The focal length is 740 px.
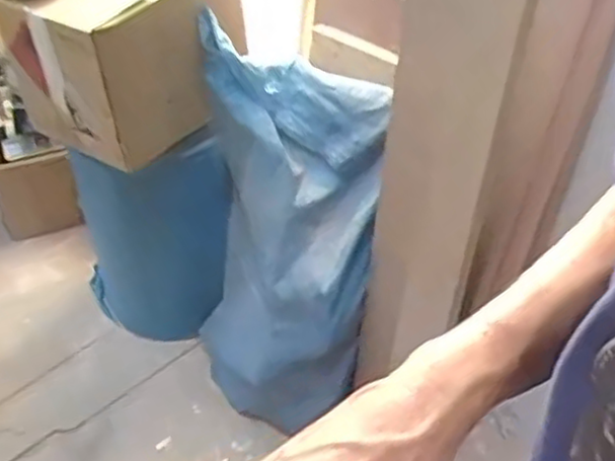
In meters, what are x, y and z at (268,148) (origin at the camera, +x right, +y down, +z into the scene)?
(-0.066, -0.140, 1.266)

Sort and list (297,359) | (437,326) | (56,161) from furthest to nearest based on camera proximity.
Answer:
(56,161) → (297,359) → (437,326)

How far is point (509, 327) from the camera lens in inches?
12.94

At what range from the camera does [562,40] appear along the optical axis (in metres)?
1.022

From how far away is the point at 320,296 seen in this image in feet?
4.208

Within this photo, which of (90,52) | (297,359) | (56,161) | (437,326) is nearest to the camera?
(90,52)

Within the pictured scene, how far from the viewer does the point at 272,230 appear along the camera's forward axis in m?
1.299

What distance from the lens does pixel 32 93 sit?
1.184 m

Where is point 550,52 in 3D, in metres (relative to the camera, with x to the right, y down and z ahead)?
(0.332, -0.243, 1.023)

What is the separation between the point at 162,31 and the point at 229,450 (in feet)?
2.707

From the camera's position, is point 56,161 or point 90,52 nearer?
point 90,52

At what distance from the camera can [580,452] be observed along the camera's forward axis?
283 millimetres

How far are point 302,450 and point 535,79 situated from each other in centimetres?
84.9

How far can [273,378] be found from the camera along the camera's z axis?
1.384 metres

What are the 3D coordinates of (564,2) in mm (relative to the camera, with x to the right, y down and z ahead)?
(338, -300, 986)

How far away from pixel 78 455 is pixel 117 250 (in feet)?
1.352

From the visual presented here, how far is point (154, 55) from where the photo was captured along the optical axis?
1172 millimetres

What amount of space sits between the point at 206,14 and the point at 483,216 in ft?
1.764

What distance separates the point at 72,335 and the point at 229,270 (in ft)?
1.385

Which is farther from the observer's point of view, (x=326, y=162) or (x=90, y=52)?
(x=326, y=162)

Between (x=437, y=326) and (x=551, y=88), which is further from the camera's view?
(x=437, y=326)

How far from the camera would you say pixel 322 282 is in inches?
50.30

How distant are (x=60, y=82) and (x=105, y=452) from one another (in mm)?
757
